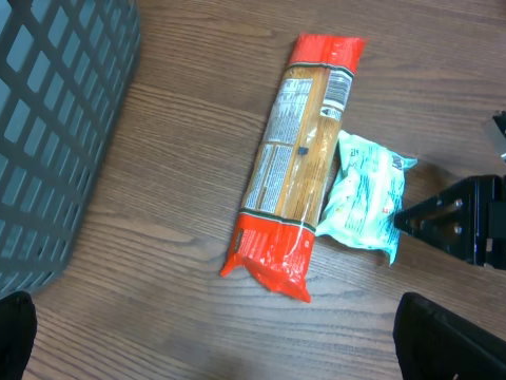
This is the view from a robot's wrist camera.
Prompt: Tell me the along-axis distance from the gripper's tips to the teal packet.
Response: 23.7 centimeters

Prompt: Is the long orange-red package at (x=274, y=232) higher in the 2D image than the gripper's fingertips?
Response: yes

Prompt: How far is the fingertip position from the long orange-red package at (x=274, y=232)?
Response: 24.2 centimeters

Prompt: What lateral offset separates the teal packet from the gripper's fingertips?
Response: 15.9 centimeters right

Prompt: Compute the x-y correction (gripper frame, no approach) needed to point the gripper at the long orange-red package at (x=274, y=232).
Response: 6.3 centimeters right / 10.9 centimeters down

